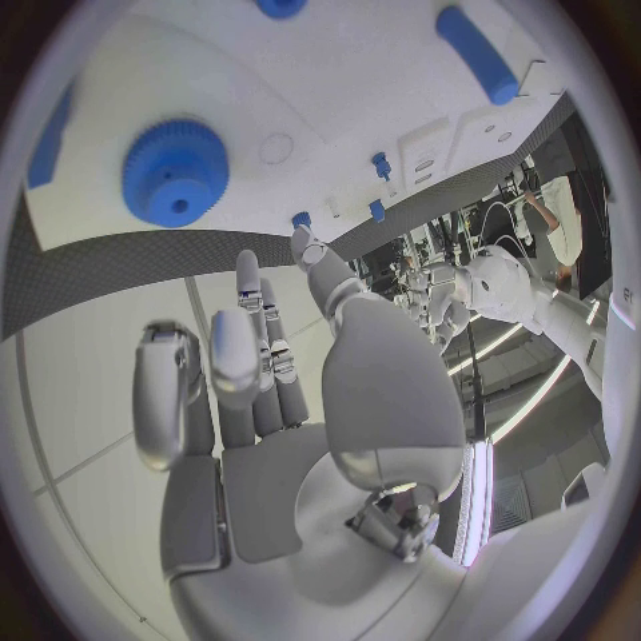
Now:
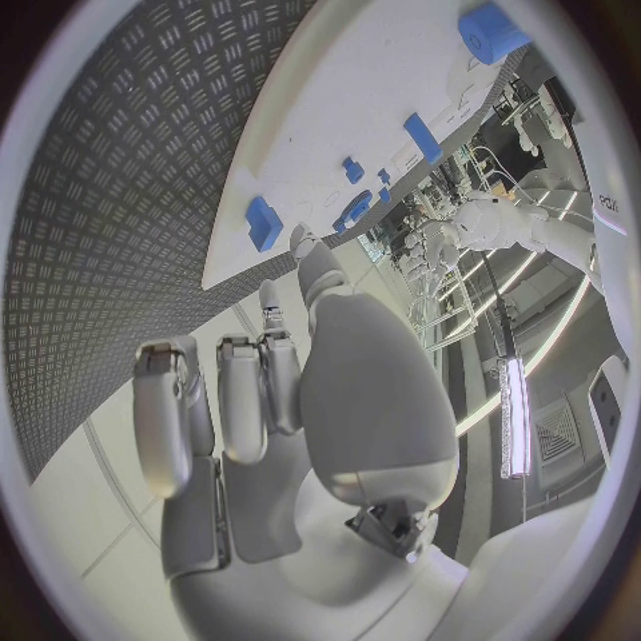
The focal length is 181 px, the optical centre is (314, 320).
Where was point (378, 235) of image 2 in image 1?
[363, 272]
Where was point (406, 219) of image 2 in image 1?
[393, 266]
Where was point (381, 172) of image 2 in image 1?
[384, 153]
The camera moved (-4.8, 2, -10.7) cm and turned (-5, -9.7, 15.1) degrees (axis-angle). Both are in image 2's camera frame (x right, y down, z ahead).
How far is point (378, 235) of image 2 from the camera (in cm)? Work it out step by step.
Same point in image 1: (363, 272)
Lens distortion: too large to triangulate
Estimated depth ~ 193.9 cm
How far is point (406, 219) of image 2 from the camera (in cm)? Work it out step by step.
Same point in image 1: (393, 266)
Lens distortion: too large to triangulate
Estimated depth ~ 167.9 cm
